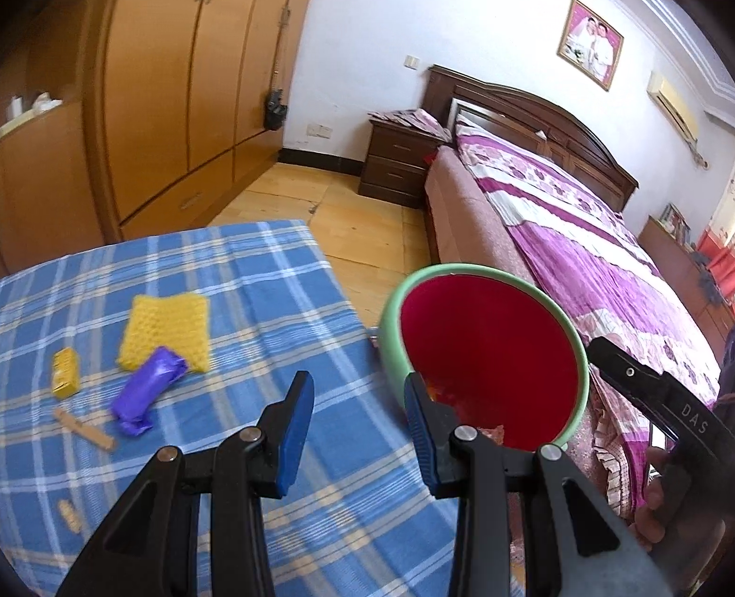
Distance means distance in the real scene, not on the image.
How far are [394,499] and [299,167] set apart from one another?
217.7cm

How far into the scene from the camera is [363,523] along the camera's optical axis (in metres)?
0.149

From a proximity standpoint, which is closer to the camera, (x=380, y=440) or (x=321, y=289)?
(x=380, y=440)

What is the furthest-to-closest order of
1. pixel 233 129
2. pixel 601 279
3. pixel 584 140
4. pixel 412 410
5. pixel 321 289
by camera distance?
pixel 584 140
pixel 233 129
pixel 601 279
pixel 321 289
pixel 412 410

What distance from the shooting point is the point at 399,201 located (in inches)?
71.11

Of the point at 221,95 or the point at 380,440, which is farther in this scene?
the point at 221,95

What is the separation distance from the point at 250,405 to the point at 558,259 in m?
0.746

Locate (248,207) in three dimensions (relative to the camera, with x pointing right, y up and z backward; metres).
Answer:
(-0.649, 0.500, -1.436)

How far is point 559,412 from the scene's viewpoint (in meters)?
0.257

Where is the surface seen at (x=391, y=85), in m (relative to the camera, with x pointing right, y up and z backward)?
(0.167, 1.440, -1.571)

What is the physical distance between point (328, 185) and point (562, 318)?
1787mm

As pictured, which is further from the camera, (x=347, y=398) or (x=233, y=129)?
(x=233, y=129)

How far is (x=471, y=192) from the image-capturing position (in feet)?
3.430

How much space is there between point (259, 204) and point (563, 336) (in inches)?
61.27

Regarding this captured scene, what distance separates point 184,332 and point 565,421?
374mm

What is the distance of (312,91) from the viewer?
161.9 centimetres

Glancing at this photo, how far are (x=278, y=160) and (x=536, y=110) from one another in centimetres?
196.1

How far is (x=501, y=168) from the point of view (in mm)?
1341

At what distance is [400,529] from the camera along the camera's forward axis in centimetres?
14.9

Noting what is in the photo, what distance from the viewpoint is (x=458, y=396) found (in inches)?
18.44

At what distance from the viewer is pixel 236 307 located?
256mm

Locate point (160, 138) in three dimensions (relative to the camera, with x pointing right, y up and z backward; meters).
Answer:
(-0.657, 0.518, -0.643)

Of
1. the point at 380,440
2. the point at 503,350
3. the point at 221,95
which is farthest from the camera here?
the point at 221,95
